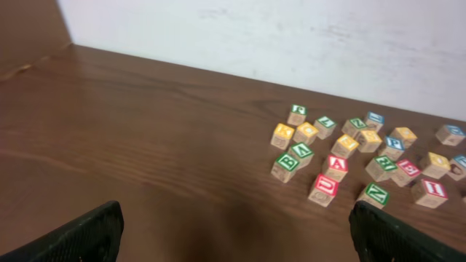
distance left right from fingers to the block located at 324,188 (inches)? right 5.1 inches
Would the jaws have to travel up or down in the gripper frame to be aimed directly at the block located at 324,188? down
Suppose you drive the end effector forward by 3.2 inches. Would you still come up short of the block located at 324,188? yes
